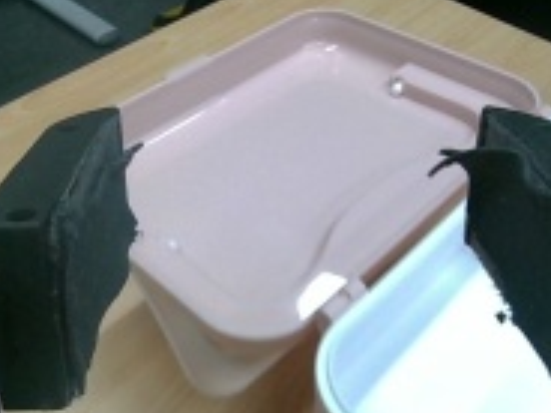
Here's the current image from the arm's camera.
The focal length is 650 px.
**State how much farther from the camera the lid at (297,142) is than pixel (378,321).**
10.7 centimetres

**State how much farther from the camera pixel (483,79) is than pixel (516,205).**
25.5 centimetres

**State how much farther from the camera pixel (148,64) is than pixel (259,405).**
20.0 centimetres

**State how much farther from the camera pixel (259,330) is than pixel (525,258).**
14.3 centimetres

